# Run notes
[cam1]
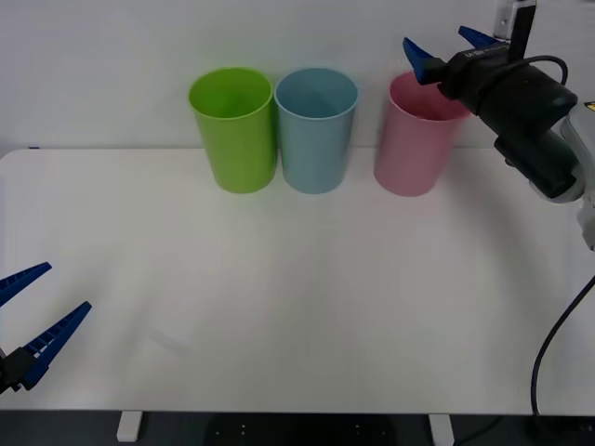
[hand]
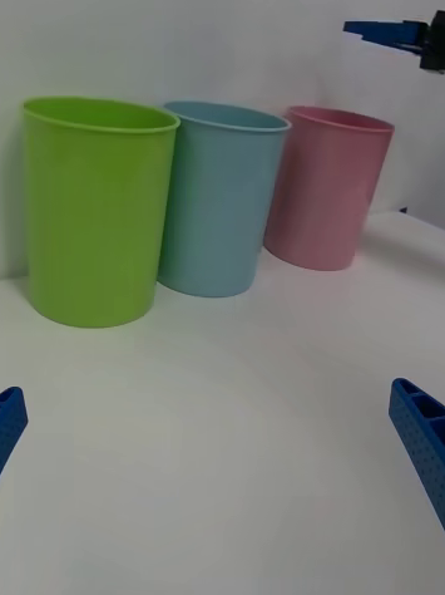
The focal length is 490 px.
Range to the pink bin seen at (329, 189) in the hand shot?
It's about 65 centimetres away.
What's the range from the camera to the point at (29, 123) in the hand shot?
Its depth is about 43 centimetres.
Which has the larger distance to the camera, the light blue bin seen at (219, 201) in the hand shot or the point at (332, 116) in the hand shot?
I'd go with the point at (332, 116) in the hand shot.
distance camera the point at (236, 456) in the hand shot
40 centimetres or so.
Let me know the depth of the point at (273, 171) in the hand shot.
55 centimetres or so.
